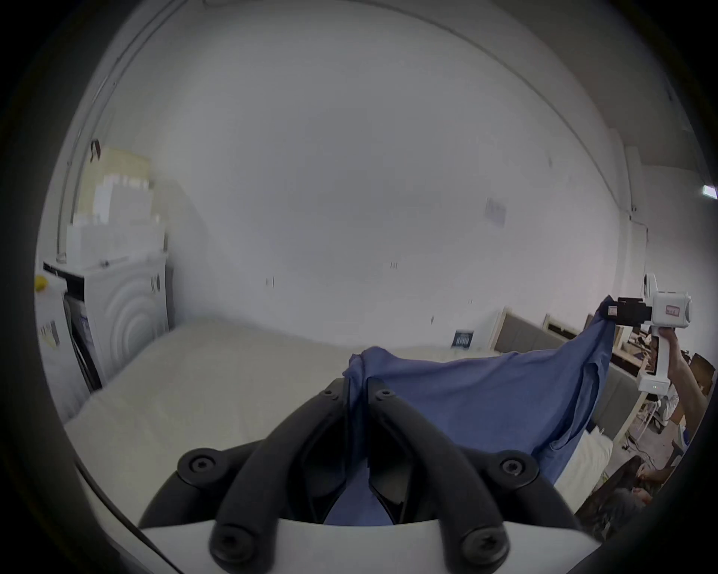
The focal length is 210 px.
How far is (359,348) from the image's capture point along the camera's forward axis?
3.825ft

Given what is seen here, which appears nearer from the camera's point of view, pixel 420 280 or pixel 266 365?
pixel 266 365

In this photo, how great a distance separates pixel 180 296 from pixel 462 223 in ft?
5.855

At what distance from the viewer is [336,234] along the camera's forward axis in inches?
42.30

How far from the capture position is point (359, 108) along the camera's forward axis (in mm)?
919

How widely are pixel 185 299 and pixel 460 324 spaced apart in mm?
1777

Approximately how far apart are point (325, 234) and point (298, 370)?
2.194 ft

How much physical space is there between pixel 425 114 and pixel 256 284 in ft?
4.690

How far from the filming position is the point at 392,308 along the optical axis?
4.007ft

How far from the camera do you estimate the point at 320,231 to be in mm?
1055

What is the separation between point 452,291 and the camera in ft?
4.213

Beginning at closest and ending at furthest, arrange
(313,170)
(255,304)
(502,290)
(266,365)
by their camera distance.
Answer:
(266,365) → (313,170) → (255,304) → (502,290)

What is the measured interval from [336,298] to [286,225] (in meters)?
0.468

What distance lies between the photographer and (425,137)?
102.5 centimetres

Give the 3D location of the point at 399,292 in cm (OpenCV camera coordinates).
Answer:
(23.3, 2.5, 121.0)

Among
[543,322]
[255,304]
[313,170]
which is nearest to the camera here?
[313,170]

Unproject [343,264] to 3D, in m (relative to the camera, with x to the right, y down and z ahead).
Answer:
(-0.085, -0.125, 1.114)

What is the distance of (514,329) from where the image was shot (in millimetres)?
1201

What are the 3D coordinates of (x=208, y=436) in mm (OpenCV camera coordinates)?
(-396, 392, 371)

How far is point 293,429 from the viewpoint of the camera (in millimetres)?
62

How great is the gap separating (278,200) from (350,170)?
406mm
